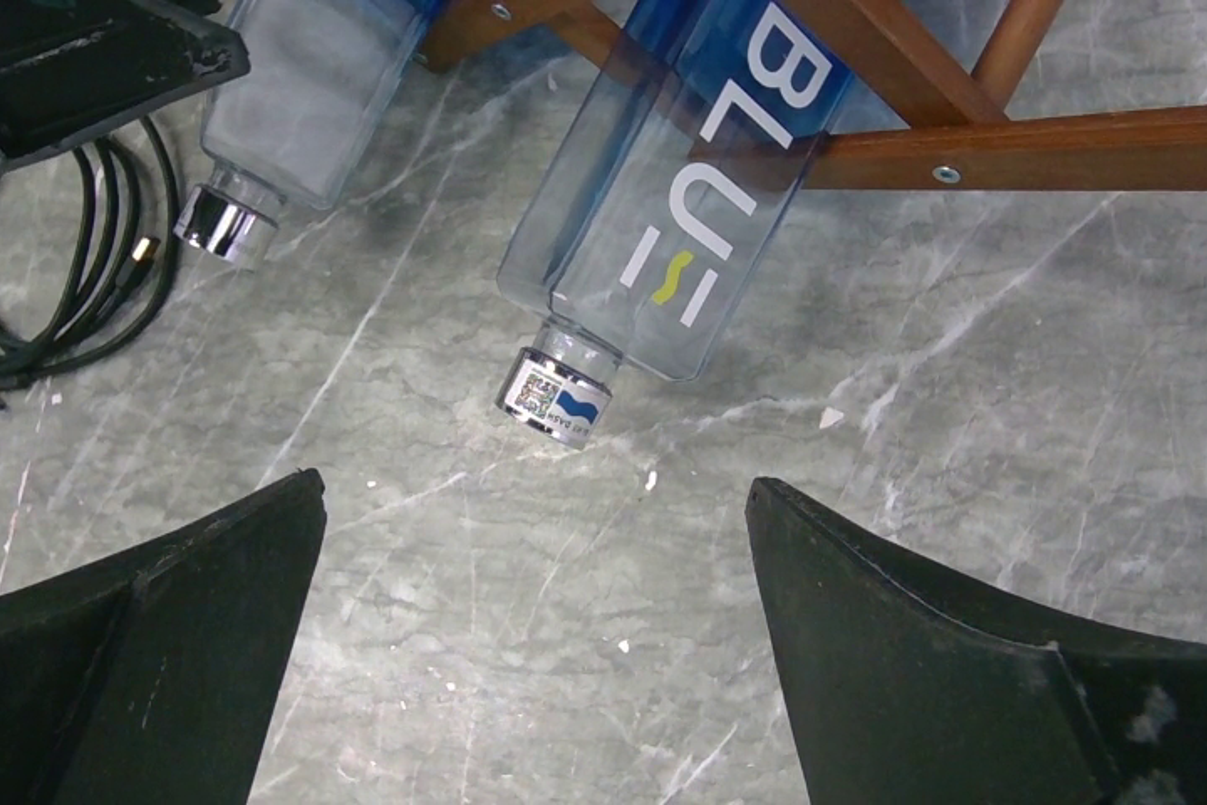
Q1. Can you estimate how wide the silver cap at pixel column 223, row 227 actually is? Roughly is fine.
A1. 2 centimetres

Q2. Let me know the depth of the bottle at pixel column 701, row 124.
Options: 60 centimetres | 35 centimetres | 21 centimetres | 101 centimetres
A2. 21 centimetres

